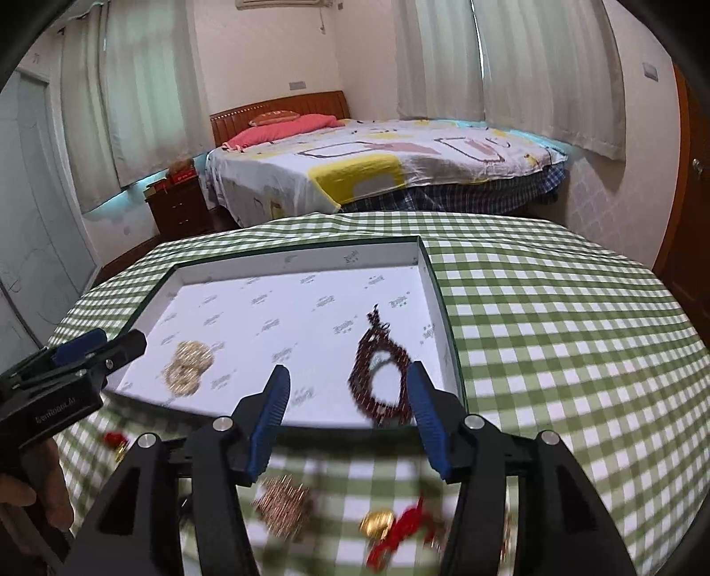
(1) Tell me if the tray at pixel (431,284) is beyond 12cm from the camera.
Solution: yes
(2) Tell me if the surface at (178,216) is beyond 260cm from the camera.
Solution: no
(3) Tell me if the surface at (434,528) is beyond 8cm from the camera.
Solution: yes
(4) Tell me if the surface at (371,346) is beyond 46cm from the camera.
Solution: no
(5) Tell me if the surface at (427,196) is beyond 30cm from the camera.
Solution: yes
